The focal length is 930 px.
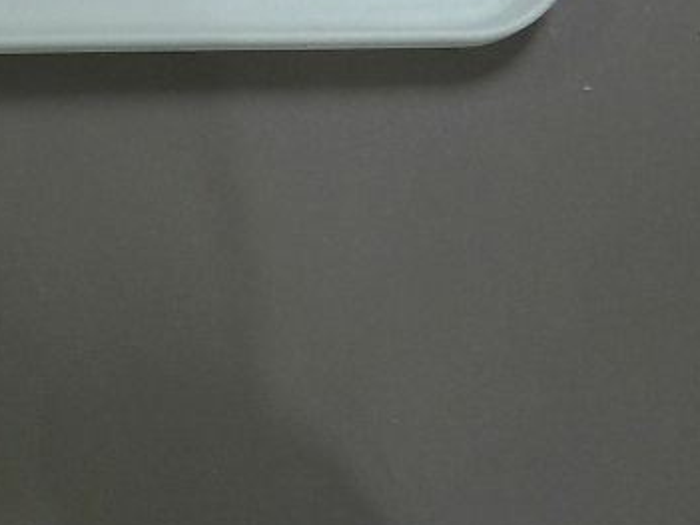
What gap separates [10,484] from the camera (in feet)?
0.754

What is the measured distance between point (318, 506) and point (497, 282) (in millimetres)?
76

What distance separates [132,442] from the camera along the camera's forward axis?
235 mm

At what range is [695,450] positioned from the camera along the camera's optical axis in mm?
256

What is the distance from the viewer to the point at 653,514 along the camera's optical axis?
0.251 meters

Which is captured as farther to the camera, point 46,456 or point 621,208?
point 621,208

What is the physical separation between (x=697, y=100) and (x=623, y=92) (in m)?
0.023

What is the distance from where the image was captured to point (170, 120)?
24.9cm

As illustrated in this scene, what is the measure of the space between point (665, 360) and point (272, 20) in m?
0.144

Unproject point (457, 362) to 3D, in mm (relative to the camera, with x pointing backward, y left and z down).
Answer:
(-250, -29, 27)

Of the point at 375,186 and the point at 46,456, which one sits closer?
the point at 46,456

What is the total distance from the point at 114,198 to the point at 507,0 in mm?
124

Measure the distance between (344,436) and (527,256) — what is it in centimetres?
7.1

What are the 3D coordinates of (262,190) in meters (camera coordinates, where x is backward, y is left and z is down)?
(-0.250, 0.024, -0.019)

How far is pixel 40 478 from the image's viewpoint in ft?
0.758

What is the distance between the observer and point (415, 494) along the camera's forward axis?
0.243 m

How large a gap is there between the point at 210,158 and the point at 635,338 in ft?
0.416

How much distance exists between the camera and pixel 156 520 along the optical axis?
233mm

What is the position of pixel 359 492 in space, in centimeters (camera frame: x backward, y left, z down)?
(-24.1, -0.3, 5.9)

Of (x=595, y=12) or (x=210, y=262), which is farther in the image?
(x=595, y=12)

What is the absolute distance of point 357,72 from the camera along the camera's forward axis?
0.847 feet
